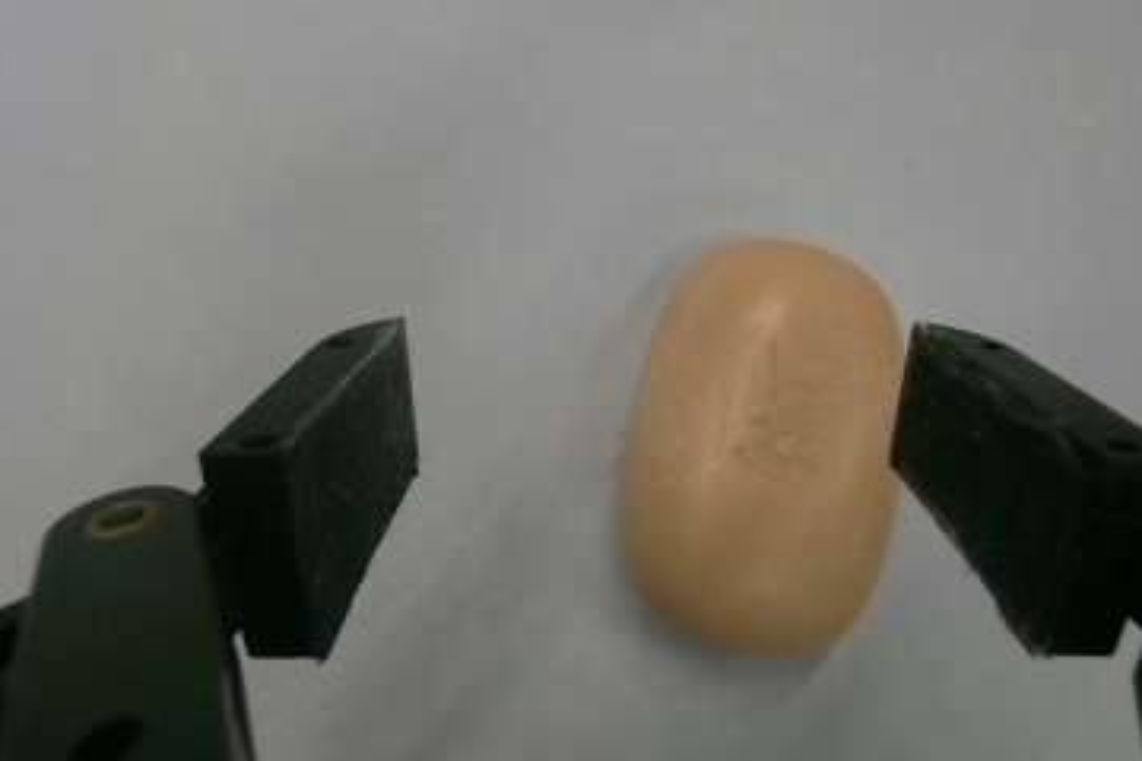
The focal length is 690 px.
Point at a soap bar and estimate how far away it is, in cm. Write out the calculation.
Position in the image: (759, 489)
Edge pixels: (756, 654), (767, 242)
Apparent size = √((767 − 756)² + (654 − 242)²) = 412 px
Physical size ≈ 9.0 cm
Distance = focal length × physical size / apparent size = 690 × 9.0 / 412 = 15.1 cm
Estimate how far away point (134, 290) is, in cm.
17.0
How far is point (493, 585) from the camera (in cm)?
15.3
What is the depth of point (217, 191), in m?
0.180
